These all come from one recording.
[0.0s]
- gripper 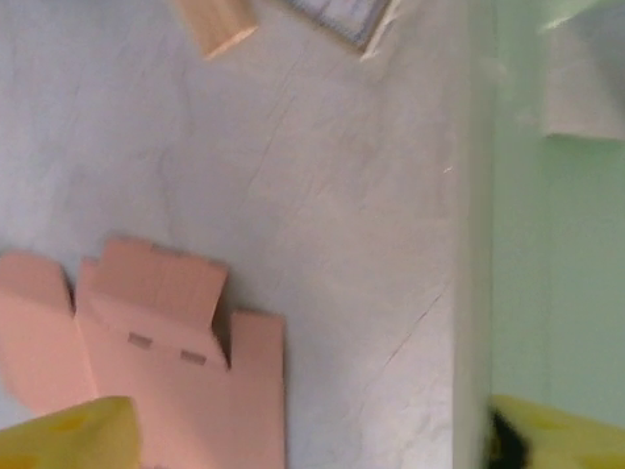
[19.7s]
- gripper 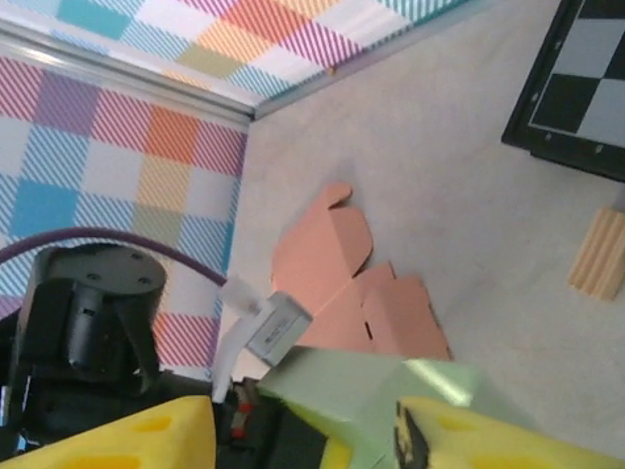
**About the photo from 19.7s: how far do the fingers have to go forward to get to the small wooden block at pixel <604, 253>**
24.0 centimetres

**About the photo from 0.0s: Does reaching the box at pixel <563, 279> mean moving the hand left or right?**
right

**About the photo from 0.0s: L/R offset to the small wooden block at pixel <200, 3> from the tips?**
left by 4.7 centimetres

